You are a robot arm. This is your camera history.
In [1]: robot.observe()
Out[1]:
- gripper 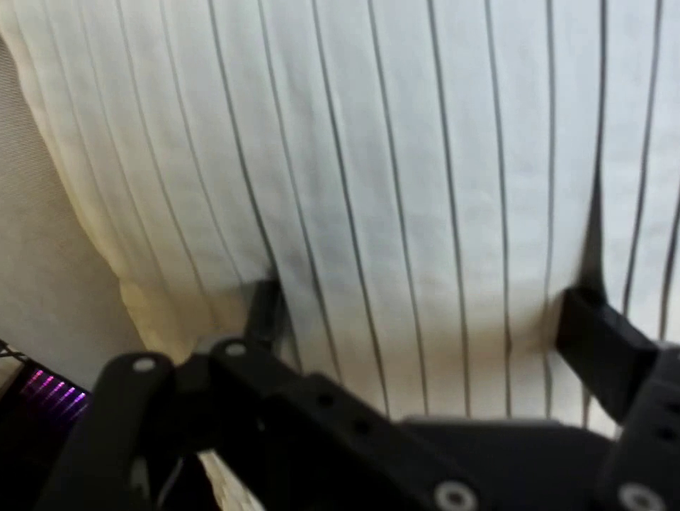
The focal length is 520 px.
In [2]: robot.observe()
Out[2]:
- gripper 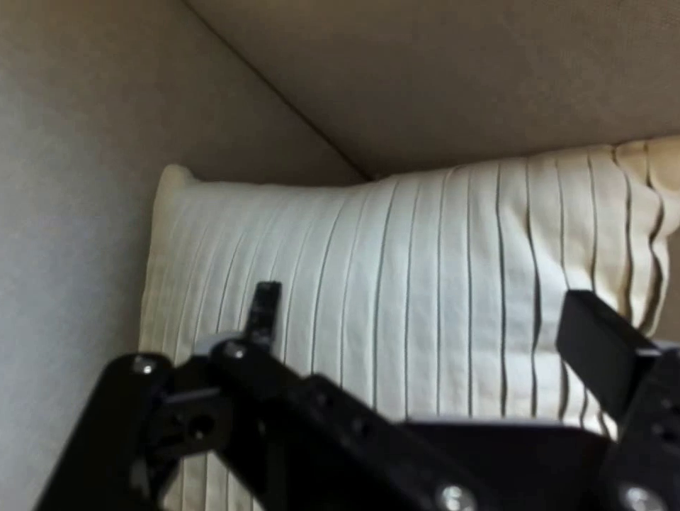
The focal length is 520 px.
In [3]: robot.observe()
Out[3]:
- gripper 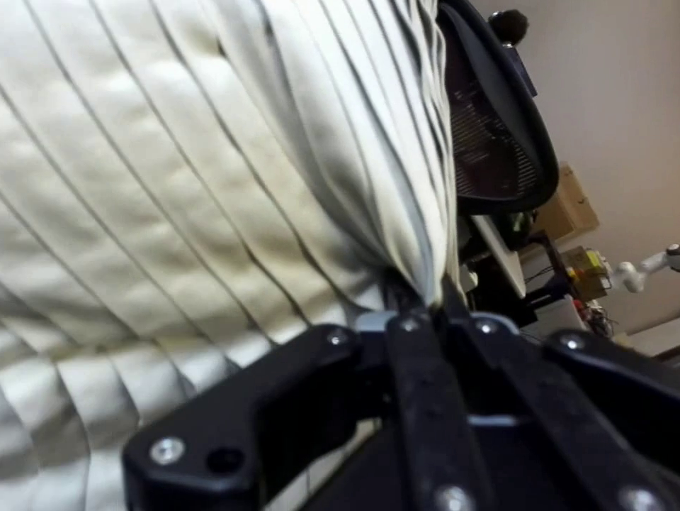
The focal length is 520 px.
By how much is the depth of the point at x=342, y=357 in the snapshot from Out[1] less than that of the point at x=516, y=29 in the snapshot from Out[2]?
7.0 cm
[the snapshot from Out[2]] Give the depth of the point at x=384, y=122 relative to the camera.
34.5 cm
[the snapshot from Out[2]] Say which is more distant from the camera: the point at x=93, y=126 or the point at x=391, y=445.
the point at x=93, y=126
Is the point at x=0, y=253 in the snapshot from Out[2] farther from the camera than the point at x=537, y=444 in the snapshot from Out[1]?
yep
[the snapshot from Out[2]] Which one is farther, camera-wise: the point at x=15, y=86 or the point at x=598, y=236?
the point at x=15, y=86
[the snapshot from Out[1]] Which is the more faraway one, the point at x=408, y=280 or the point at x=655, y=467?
the point at x=408, y=280
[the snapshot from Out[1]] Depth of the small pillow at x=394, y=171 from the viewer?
14.1 cm
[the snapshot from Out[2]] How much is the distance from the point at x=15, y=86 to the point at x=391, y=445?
36.3 cm
